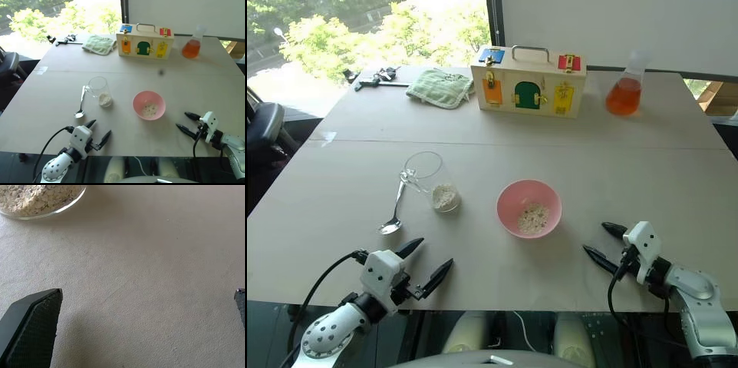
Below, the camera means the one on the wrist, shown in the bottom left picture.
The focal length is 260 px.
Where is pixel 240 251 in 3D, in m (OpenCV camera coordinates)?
(0.061, -0.013, 0.132)

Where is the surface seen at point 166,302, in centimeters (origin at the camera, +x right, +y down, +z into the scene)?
(2.1, 1.2, 11.8)

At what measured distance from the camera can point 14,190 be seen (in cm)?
15.6

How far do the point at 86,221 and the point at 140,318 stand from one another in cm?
7.4

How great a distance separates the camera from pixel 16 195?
15.6 cm

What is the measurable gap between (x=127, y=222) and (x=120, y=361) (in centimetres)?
8.3

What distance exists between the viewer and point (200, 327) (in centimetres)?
10.9

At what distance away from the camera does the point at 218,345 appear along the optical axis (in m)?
0.10

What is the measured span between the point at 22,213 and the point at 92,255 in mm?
56

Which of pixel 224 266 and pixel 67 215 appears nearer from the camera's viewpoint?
pixel 224 266

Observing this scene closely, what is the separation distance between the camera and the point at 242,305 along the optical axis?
95 mm

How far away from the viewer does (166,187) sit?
17.1 cm

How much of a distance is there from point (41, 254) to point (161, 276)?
0.224 ft

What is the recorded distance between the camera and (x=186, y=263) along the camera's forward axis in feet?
0.43

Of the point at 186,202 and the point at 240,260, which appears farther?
the point at 186,202

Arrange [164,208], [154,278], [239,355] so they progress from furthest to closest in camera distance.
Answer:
[164,208] > [154,278] > [239,355]

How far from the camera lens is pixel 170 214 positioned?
0.507 ft

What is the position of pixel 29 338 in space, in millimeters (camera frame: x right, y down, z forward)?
(-26, 17, 70)

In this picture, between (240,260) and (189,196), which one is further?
(189,196)

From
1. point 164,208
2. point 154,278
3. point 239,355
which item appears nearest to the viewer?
point 239,355

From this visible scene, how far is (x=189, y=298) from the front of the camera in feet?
0.39

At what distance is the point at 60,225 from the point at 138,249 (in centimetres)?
5.3

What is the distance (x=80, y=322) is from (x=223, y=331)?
2.44 inches
